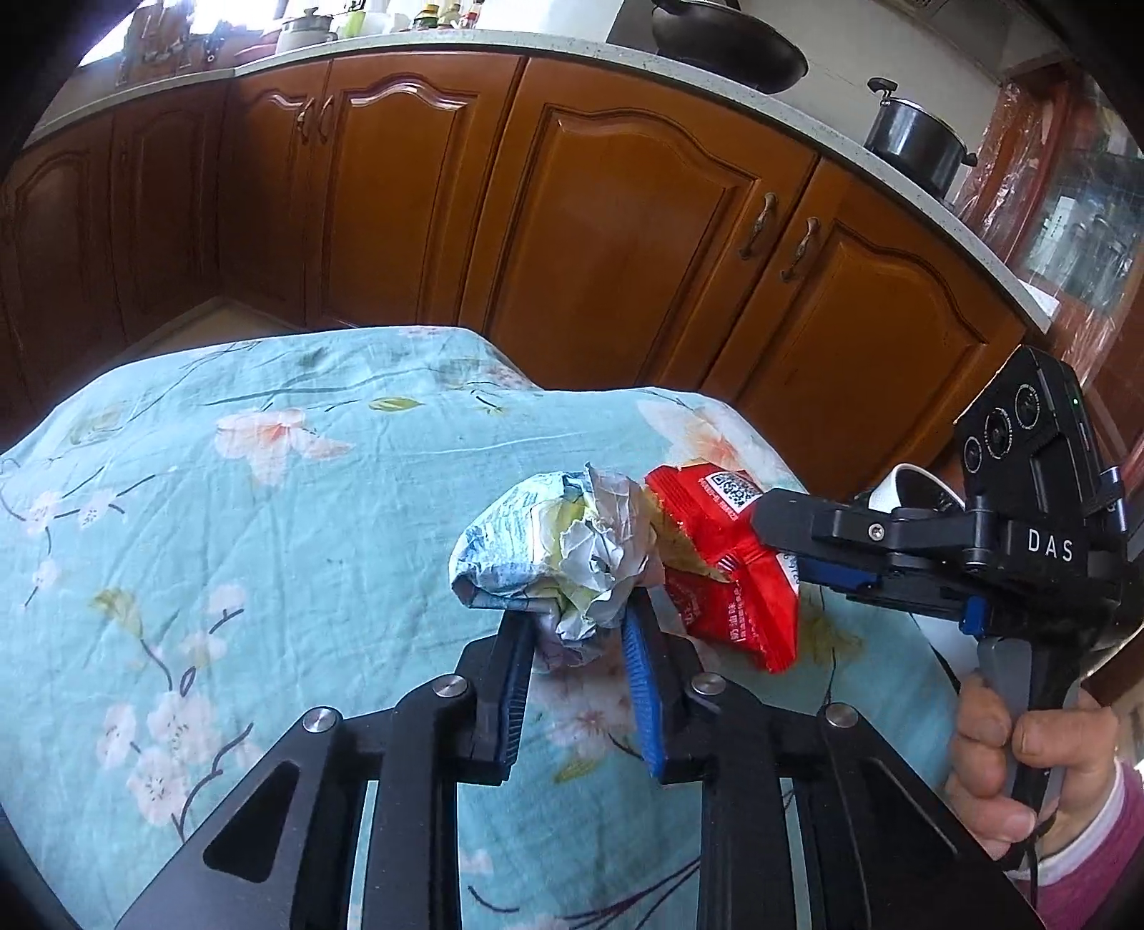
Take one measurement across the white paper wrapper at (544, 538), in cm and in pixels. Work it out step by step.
True size ≈ 4.3 cm
Endpoints: (499, 498), (624, 607)
Apparent size = √((624 − 499)² + (607 − 498)²) = 166 px
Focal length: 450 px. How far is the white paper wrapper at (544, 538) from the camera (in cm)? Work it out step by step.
Distance from the camera = focal length × true size / apparent size = 450 × 4.3 / 166 = 11.7 cm
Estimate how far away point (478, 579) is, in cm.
10.6
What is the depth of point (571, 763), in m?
0.118
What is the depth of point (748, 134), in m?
0.428
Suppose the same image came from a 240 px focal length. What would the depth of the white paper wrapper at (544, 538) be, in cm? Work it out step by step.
Distance from the camera = focal length × true size / apparent size = 240 × 4.3 / 166 = 6.2 cm
